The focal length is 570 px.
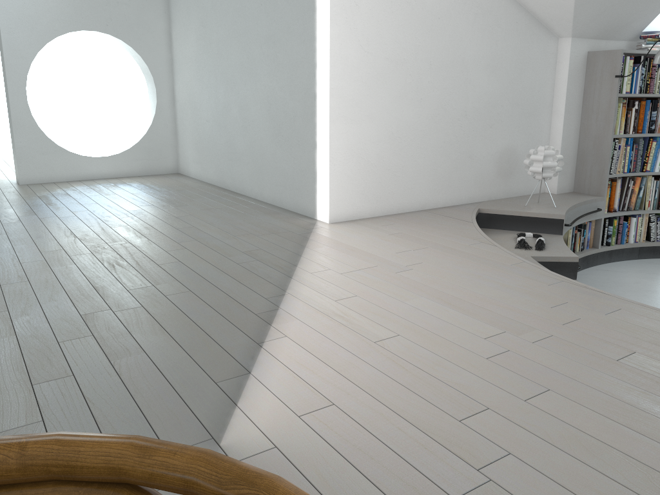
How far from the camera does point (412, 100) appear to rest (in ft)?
15.0

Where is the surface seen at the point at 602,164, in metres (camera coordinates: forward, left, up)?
(5.49, -2.62, 0.63)

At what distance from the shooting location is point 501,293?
2831mm

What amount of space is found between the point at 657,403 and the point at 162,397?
1595mm

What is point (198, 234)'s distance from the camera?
3.98 meters

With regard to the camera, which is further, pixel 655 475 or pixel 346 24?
pixel 346 24

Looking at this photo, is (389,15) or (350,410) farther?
(389,15)

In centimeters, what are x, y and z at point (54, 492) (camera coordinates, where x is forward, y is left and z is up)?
(39, 19, -18)

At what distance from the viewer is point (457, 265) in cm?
330

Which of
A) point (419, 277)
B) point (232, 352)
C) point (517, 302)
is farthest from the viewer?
point (419, 277)

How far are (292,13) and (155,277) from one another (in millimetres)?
2424

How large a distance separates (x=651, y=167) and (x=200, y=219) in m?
4.43

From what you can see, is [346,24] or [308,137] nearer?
[346,24]

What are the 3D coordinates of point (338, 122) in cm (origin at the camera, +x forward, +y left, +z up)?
(421, -6, 79)

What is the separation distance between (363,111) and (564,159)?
7.98ft

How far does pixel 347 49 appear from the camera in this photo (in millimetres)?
4133

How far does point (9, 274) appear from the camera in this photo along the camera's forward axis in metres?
3.10

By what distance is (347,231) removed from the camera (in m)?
4.11

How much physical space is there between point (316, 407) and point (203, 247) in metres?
2.05

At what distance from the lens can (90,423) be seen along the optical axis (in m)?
1.71

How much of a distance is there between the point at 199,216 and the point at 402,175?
1.67 meters

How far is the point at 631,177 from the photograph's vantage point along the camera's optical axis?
5.79 m

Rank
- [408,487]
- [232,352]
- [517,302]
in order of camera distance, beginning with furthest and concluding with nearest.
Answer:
1. [517,302]
2. [232,352]
3. [408,487]
